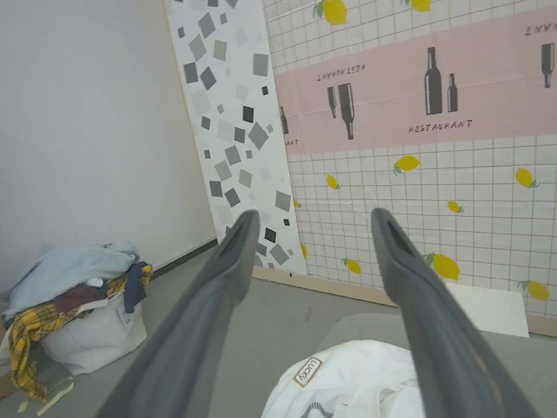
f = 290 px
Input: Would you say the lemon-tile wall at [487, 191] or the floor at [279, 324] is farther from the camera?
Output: The floor
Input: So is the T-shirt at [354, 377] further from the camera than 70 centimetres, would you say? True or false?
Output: False
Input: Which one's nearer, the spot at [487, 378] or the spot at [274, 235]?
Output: The spot at [487, 378]
